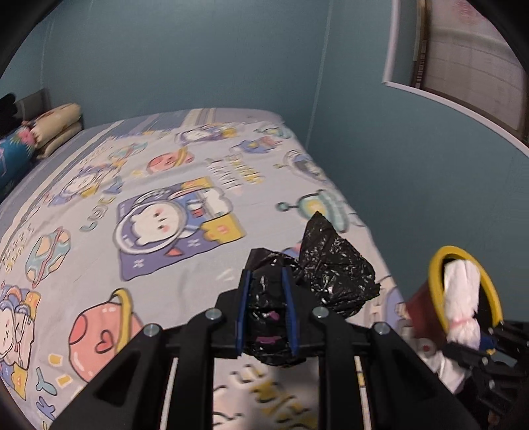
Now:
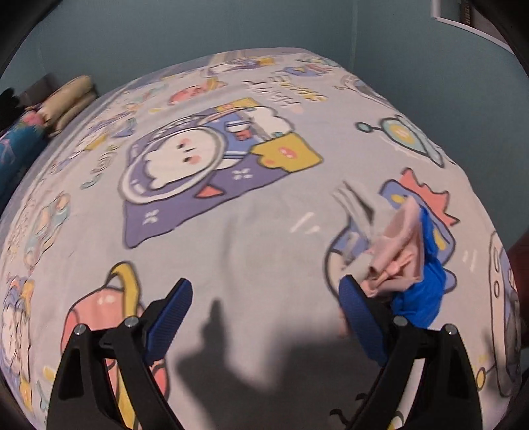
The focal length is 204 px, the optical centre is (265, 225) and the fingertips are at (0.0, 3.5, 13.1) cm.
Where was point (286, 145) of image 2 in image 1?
[223, 223]
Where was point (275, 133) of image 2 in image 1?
[218, 213]
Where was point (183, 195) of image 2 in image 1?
[158, 252]
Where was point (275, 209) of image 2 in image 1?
[210, 266]
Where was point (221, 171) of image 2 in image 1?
[181, 239]
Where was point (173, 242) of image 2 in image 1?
[152, 280]
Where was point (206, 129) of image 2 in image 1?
[174, 204]
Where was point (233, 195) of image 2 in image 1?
[188, 255]
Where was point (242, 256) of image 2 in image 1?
[190, 291]
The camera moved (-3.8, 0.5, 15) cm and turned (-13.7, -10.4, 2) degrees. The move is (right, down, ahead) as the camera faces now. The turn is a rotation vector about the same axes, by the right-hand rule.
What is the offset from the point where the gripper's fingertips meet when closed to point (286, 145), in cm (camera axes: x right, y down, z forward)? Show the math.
In image 1: (223, 223)
Lens distortion: too large to triangulate
Depth ≈ 24.5 cm
Right of the camera ≈ 2.7 cm
Down from the camera ≈ -10.2 cm
From the fingertips = (right, down, depth) - fingertips = (2.7, -10.2, 24.5) - (0.0, 3.5, 13.1) = (2.7, -13.7, 11.4) cm
Between the fingers? no
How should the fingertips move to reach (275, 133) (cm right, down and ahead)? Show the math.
In image 1: (218, 213)
Lens distortion: too large to triangulate
Depth ≈ 26.1 cm
Right of the camera ≈ 1.5 cm
Down from the camera ≈ -12.6 cm
From the fingertips = (right, down, depth) - fingertips = (1.5, -12.6, 26.1) - (0.0, 3.5, 13.1) = (1.5, -16.1, 13.0) cm
Between the fingers? no
